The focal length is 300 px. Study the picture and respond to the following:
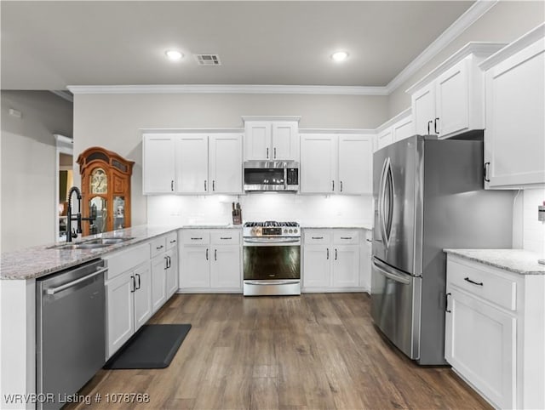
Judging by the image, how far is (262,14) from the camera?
2906mm

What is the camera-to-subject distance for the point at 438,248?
2.35 meters

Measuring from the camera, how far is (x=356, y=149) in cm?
449

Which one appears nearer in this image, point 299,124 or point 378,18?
point 378,18

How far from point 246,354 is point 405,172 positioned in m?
2.05

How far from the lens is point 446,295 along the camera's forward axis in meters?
2.32

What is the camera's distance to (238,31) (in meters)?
3.19

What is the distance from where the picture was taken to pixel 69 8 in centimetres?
284

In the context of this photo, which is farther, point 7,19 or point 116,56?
point 116,56

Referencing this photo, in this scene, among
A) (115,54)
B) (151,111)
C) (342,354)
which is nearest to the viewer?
(342,354)

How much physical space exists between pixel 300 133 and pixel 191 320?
115 inches

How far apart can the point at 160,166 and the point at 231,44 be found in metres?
2.00

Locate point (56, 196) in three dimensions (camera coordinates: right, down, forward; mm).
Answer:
(-4199, -157, 5844)

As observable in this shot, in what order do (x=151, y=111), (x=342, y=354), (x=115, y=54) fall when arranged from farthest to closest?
(x=151, y=111) > (x=115, y=54) > (x=342, y=354)

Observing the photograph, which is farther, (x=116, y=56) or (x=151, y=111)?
(x=151, y=111)

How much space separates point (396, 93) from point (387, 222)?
2776 mm

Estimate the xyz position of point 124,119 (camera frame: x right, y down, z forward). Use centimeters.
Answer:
(-235, -136, 478)

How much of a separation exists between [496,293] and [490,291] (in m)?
0.04

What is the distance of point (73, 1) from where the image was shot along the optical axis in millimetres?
2746

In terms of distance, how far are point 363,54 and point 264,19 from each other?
4.50 ft

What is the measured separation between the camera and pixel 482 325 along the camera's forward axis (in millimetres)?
1943

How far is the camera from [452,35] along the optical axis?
3.18m

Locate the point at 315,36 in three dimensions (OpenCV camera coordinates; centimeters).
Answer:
(47, -184, 327)
